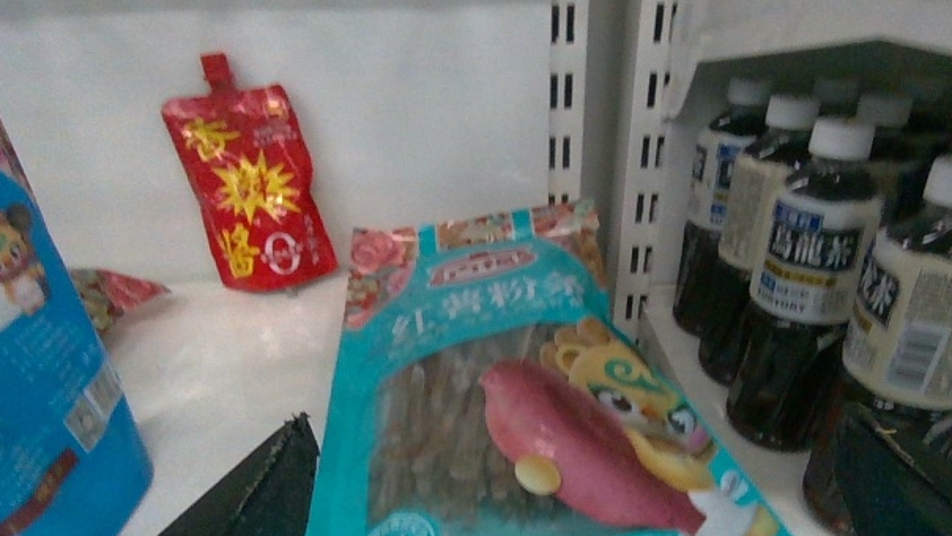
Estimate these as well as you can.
Give the two-axis move, ignoring depth, that centers the gripper on the teal noodle packet at [525, 505]. Roughly is fine. Answer: 3 mm left; 132 mm down.
Sideways move to line up with the red pouch at [241, 150], please. Roughly is fine. Answer: 208 mm left.
How far do I need to slide sideways to line up with the teal snack bag at [74, 470]? Roughly is fine. Answer: 203 mm left.
Find how much the teal snack bag at [74, 470] is above or below the end effector axis, per the wrist camera. Roughly is fine. Answer: 136 mm down.
Going 97 mm along the direction the fingers point: short of the teal snack bag at [74, 470] still? Answer: Yes.
